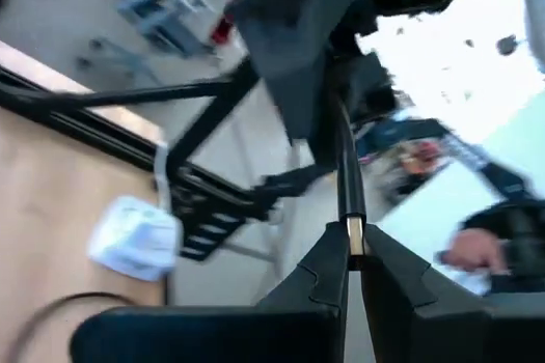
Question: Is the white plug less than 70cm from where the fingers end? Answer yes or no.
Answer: Yes.

